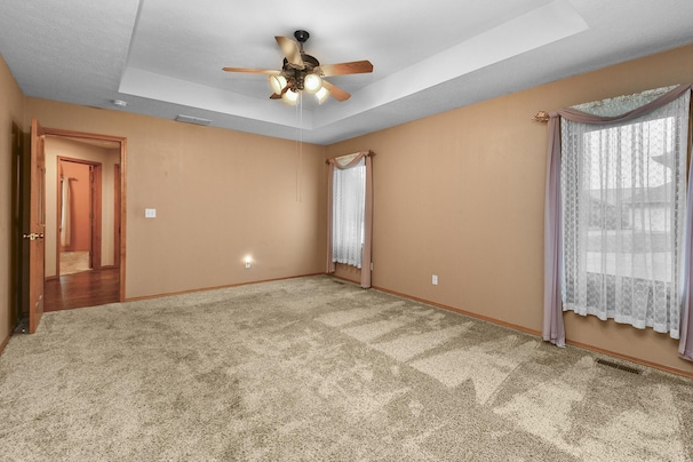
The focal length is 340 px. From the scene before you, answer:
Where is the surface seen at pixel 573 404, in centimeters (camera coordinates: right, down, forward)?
(144, 110, 213)

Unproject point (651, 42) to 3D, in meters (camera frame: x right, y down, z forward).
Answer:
(2.26, -1.39, 2.54)

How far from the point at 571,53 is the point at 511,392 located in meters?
2.63

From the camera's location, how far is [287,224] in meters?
5.94

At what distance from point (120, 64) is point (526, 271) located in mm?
4327

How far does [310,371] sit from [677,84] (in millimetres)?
3529

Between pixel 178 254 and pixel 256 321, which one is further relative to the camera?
pixel 178 254

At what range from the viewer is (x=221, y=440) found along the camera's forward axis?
67.6 inches

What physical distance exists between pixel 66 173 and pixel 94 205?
3148mm

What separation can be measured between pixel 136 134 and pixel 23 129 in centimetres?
110

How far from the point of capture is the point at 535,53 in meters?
2.72

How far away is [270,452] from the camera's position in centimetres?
164

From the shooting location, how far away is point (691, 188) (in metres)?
2.45

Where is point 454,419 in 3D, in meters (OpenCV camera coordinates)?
(0.63, 1.09, 1.94)

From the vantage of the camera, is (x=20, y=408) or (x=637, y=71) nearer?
(x=20, y=408)

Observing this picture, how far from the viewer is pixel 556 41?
2540 mm

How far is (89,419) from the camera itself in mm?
1878

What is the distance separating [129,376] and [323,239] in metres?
4.29

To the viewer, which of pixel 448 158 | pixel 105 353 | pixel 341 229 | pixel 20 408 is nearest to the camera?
pixel 20 408

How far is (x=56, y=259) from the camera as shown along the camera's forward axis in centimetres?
572

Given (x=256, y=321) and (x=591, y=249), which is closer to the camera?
(x=591, y=249)

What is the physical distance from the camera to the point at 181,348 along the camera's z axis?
2.89 metres

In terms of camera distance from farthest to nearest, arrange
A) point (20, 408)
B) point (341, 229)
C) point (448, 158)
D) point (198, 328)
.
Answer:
point (341, 229) → point (448, 158) → point (198, 328) → point (20, 408)
